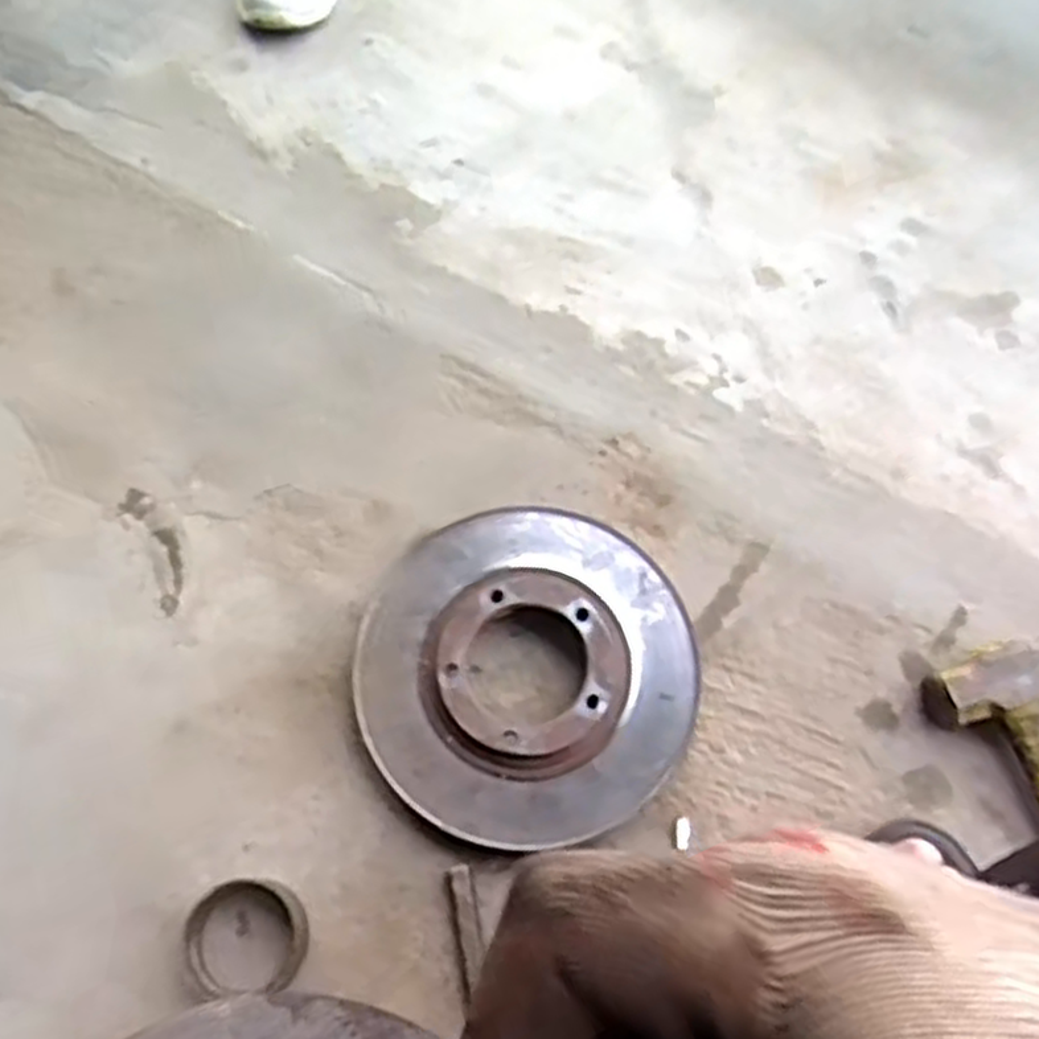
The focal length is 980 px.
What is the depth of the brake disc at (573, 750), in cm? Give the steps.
Opposite edges: (351, 679), (700, 679)
True size ≈ 25.6 cm
Apparent size = 700 - 351 = 349 px
Depth = focal length · true size / apparent size = 980 · 25.6 / 349 = 71.9 cm
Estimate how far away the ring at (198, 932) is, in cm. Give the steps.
Opposite edges: (183, 938), (309, 938)
True size ≈ 8.5 cm
Apparent size = 309 - 183 = 126 px
Depth = focal length · true size / apparent size = 980 · 8.5 / 126 = 66.1 cm
